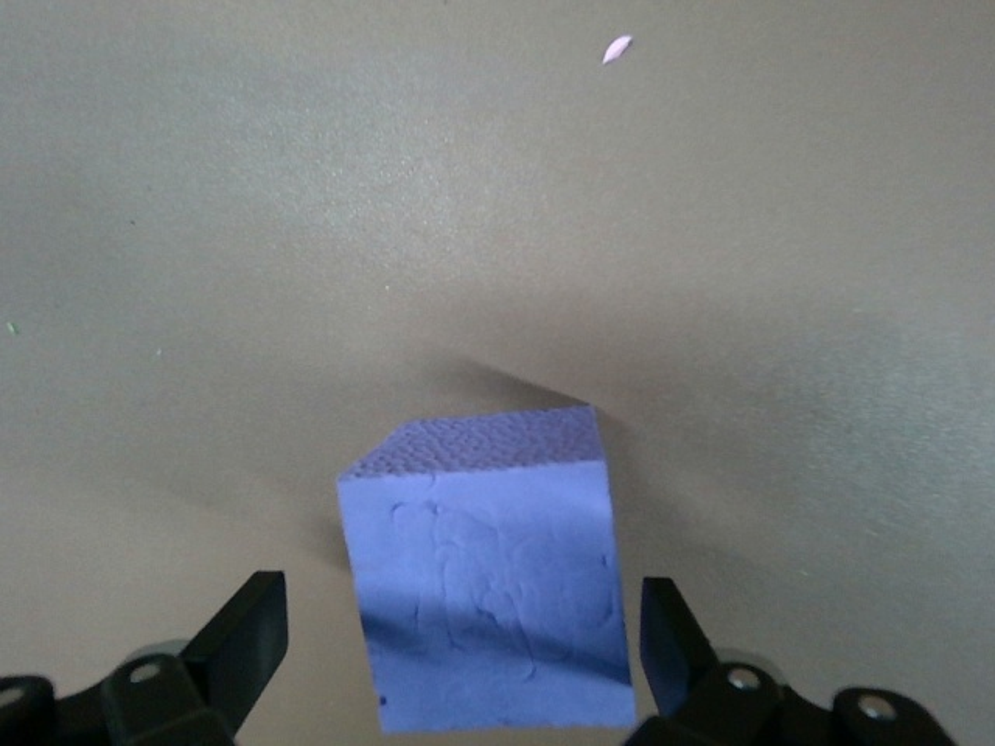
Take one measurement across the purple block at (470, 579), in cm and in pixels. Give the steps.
Real size ≈ 5.8 cm
Endpoints: (357, 593), (616, 562)
Size in pixels = √((616 - 357)² + (593 - 562)²) = 261 px
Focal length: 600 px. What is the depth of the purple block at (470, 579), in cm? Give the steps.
Distance from the camera = focal length · real size / size in pixels = 600 · 5.8 / 261 = 13.3 cm
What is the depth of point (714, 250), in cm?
17.2
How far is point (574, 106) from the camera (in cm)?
16.9
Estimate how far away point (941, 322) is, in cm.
17.0
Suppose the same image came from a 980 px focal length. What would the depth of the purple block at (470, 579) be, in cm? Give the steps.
Distance from the camera = focal length · real size / size in pixels = 980 · 5.8 / 261 = 21.8 cm
